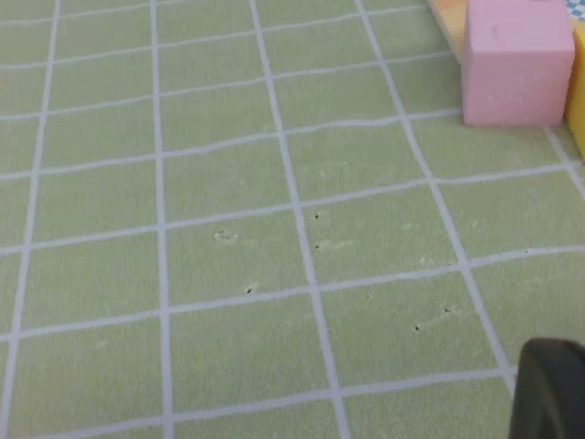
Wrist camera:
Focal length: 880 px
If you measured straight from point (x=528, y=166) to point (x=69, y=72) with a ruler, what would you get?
21.1 cm
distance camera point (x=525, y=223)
31.4 cm
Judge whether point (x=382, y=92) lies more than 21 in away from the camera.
Nope
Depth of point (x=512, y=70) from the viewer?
32.9 cm
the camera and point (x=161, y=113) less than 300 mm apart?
Nope
